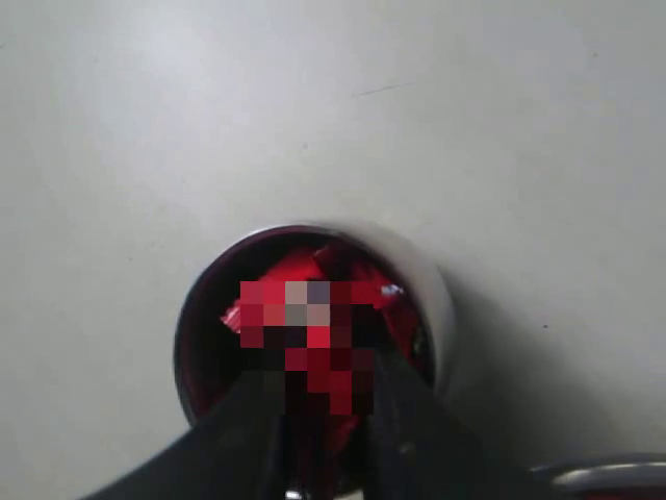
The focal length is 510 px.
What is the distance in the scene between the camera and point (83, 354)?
23.0 centimetres

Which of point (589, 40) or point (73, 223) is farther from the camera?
point (73, 223)

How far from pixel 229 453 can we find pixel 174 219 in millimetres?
167

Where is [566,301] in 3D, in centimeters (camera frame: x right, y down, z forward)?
(8.2, 2.6, 18.0)

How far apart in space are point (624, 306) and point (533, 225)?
0.040 m

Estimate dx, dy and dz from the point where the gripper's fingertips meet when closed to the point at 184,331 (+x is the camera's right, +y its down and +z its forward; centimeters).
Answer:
(-3.8, -0.5, 1.4)

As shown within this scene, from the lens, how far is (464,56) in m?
0.194

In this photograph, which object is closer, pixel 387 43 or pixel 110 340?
pixel 387 43

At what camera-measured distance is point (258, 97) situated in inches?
8.47

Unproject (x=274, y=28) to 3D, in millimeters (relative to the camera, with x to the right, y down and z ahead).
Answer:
(-24, -83, 215)

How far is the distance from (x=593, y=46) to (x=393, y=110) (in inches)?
2.86

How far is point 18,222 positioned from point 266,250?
6.61 inches

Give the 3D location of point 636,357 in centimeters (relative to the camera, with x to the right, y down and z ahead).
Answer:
(10.2, 4.4, 17.4)

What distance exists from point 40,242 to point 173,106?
0.295 ft

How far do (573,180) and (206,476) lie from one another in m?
0.162

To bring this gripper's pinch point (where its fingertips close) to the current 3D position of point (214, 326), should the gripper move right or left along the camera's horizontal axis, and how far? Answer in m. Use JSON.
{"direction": "left", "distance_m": 0.032}

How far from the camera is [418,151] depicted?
196 mm

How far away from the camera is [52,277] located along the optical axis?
0.778 feet

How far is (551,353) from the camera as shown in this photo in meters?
0.181

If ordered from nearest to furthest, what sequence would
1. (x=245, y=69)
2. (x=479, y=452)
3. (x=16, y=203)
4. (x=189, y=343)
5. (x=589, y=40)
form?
(x=479, y=452)
(x=189, y=343)
(x=589, y=40)
(x=245, y=69)
(x=16, y=203)

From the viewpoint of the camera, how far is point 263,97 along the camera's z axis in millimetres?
214

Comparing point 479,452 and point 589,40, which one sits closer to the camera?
point 479,452

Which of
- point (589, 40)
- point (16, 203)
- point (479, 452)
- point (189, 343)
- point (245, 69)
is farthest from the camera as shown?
point (16, 203)

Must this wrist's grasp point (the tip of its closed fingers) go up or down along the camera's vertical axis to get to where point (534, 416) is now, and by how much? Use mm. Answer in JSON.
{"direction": "down", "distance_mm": 34}

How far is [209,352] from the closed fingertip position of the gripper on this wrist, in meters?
0.039

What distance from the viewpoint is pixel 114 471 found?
0.223m

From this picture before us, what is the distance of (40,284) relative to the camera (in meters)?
0.239
